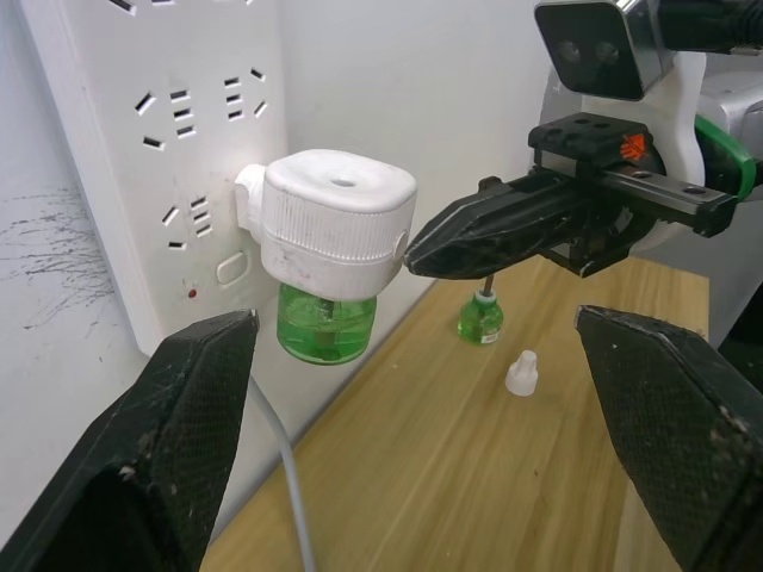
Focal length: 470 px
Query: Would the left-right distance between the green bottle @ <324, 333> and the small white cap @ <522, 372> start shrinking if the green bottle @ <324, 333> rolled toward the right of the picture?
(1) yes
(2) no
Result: (1)
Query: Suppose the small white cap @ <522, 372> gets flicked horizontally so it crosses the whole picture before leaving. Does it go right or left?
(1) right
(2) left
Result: (2)
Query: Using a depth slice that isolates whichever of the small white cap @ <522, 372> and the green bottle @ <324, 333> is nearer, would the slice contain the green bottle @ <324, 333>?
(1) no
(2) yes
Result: (2)
